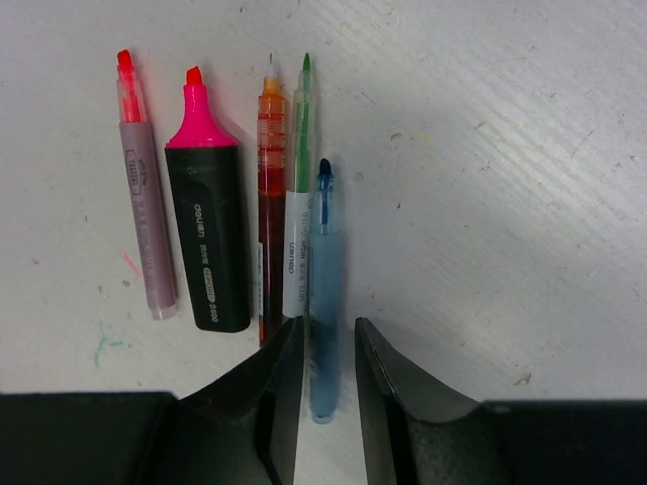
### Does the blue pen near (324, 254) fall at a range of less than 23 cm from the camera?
yes

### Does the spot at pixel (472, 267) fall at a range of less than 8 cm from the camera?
no

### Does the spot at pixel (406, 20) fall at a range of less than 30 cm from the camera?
yes

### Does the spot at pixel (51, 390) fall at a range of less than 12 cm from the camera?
no

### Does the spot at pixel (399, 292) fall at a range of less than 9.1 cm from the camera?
no

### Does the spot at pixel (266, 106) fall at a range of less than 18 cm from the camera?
yes

